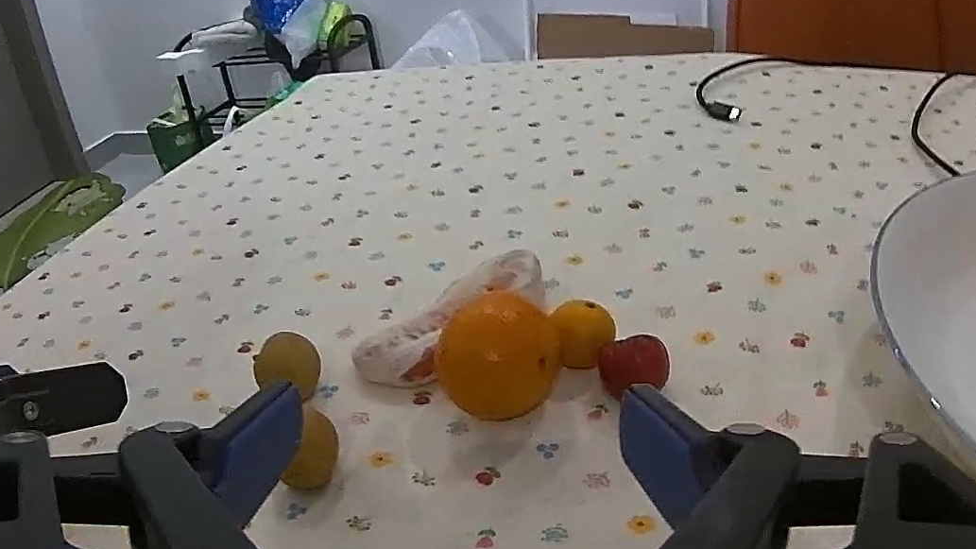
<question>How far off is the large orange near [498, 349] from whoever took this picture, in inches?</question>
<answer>8.8 in</answer>
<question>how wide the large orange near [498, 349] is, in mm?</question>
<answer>42 mm</answer>
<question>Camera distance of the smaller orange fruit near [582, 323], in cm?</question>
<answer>24.5 cm</answer>
